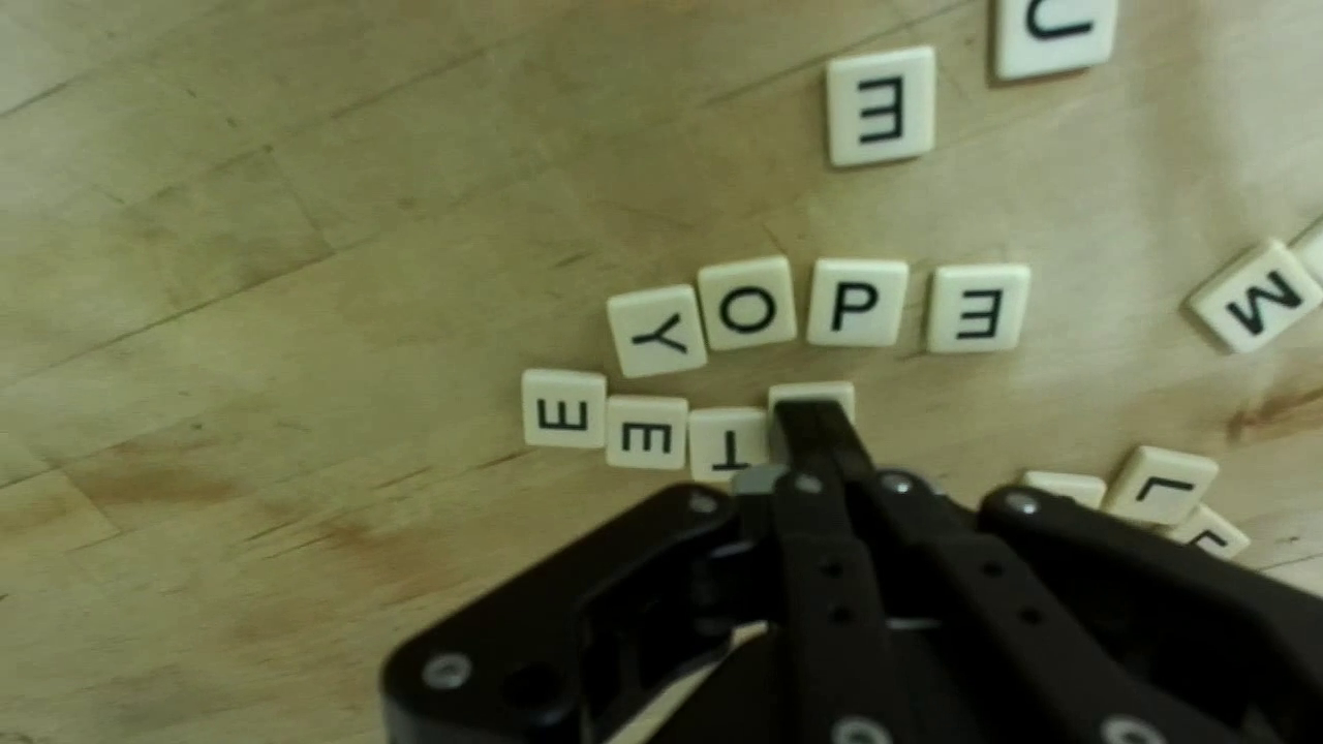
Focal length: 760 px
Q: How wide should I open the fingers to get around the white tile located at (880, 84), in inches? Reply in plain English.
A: Side to side, the width of the white tile located at (880, 84) is about 0.8 in.
